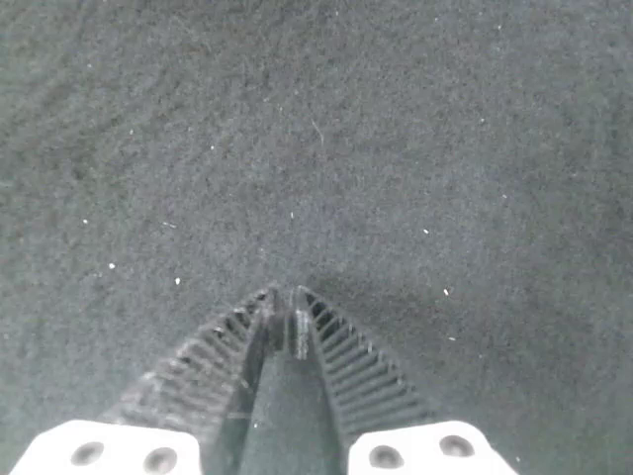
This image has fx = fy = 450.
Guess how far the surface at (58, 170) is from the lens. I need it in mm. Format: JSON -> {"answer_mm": 144}
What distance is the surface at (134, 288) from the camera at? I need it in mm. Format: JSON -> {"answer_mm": 142}
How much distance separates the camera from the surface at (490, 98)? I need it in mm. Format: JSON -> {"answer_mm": 146}
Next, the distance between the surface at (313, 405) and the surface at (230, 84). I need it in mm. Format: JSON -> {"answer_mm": 104}
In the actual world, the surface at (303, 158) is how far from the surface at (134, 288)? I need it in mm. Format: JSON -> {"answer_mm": 67}
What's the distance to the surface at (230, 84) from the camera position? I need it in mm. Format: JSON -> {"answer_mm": 145}
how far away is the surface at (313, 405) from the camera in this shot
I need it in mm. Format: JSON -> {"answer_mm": 138}
